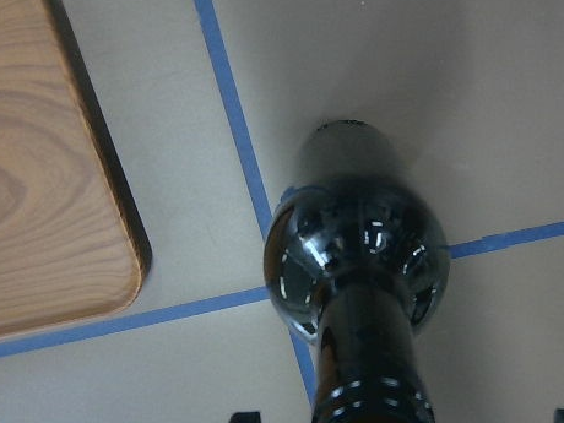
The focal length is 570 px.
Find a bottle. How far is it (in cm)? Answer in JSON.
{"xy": [356, 260], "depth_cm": 19.4}
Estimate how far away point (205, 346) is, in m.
0.40
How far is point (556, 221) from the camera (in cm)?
38.3
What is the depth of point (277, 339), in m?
0.40
